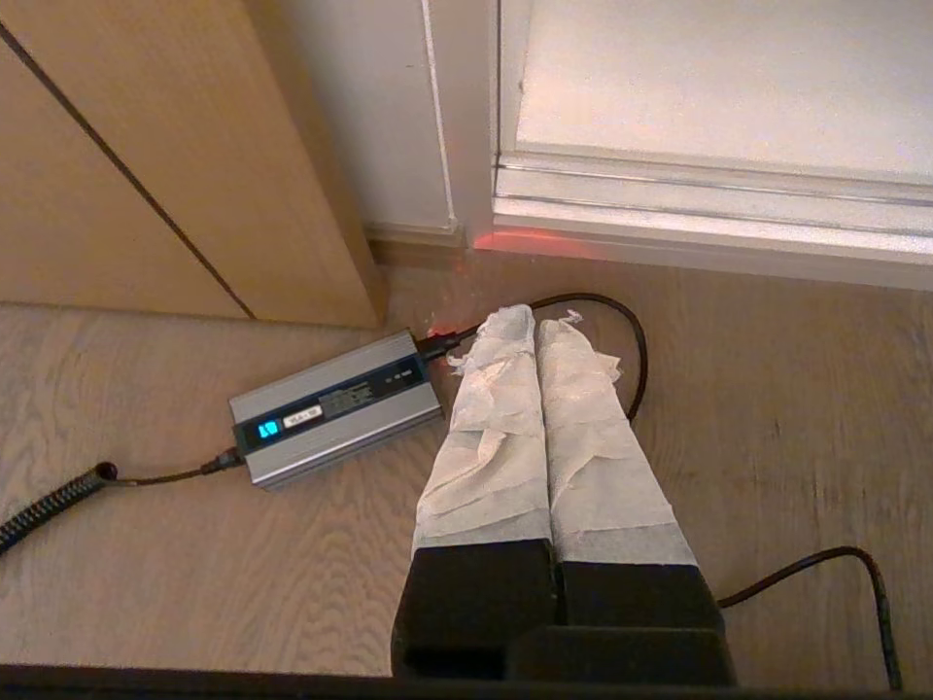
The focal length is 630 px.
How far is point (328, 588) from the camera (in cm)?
69.0
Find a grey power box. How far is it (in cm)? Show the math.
Location: (309, 419)
Opposite edges: (238, 449), (426, 373)
Apparent size = √((426 - 238)² + (449 - 373)²) = 203 px
True size ≈ 22.2 cm
Depth = focal length · true size / apparent size = 630 · 22.2 / 203 = 68.9 cm
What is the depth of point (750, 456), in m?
0.723
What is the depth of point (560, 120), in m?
0.799
